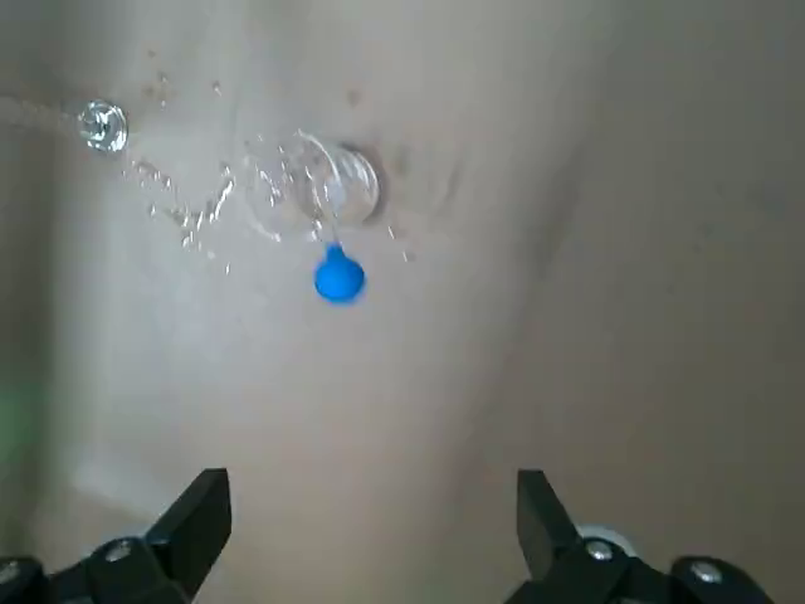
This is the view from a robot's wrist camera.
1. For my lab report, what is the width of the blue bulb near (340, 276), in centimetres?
3.4 cm
